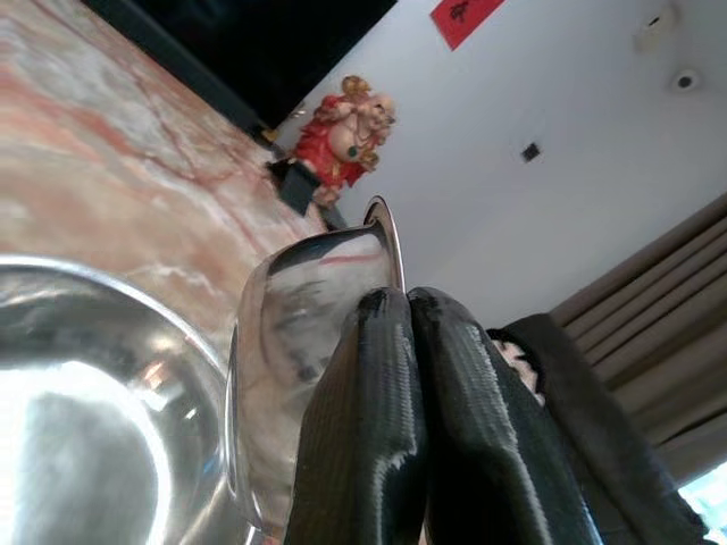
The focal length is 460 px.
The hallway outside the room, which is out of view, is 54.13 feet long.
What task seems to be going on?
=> Moving or stacking metal bowls
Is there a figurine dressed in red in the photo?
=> Yes, there is a figurine in red in the background.
Of the plate at 90,410 and the spot at pixel 333,330, which sits deeper in the scene? Format: JSON
=> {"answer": "plate at 90,410"}
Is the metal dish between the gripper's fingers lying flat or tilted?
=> It is tilted up on its side.
Check whether the distance from the camera to the bowl at 307,342 exceeds 2 inches. Format: JSON
=> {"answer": true}
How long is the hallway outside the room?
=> The hallway is 54.13 feet long.
